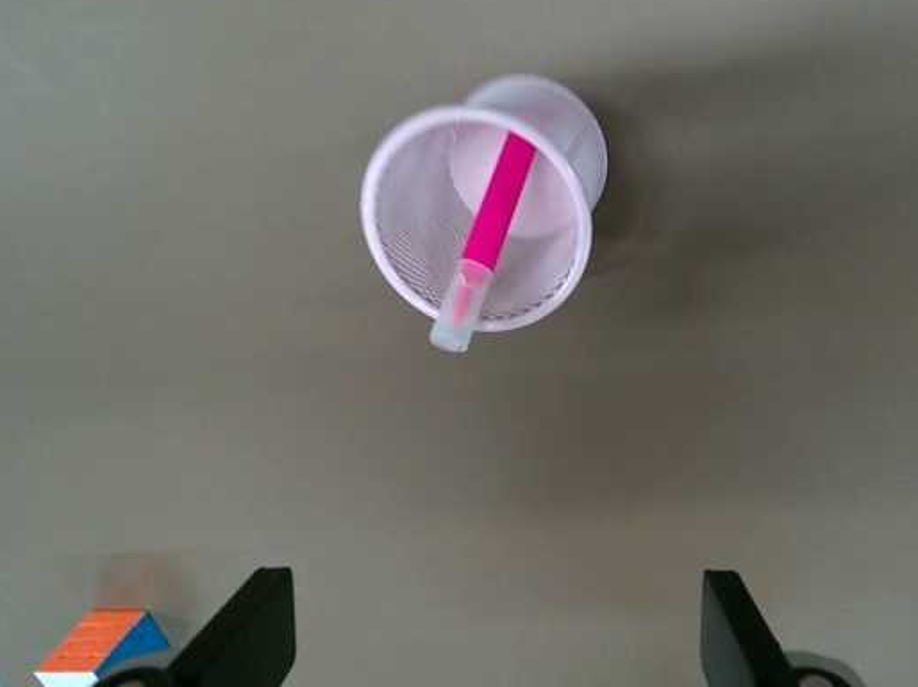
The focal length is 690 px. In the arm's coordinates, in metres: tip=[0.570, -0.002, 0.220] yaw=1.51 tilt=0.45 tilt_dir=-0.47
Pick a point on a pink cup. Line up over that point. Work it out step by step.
Pink cup: at (397, 236)
Going straight down, the gripper lands at: (605, 235)
Gap right in the image: about -0.078 m
Gap up in the image: about 0.028 m
Image right, in the arm's axes = (cos(yaw), sin(yaw)) = (cos(1.51), sin(1.51)) = (0.061, 0.998)
Image up, in the arm's axes = (-sin(yaw), cos(yaw)) = (-0.998, 0.061)
Move = gap right * image right + gap up * image up = -0.078 * (0.061, 0.998) + 0.028 * (-0.998, 0.061) = (-0.033, -0.076) m
New position = tip + move = (0.570, -0.002) + (-0.033, -0.076) = (0.537, -0.078) m
Length of the move = sqrt((-0.033)^2 + (-0.076)^2) = 0.083 m
Lined up before the move (within 0.02 m)? 0.083 >= 0.02, so no
